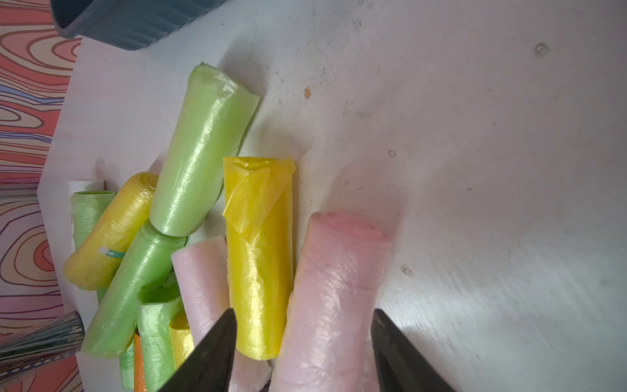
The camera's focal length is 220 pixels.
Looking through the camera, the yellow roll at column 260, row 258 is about 157 mm away.
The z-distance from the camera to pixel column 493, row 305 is 121 mm.
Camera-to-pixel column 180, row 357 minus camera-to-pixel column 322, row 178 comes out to 49 mm.
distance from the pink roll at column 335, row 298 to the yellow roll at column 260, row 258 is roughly 60 mm
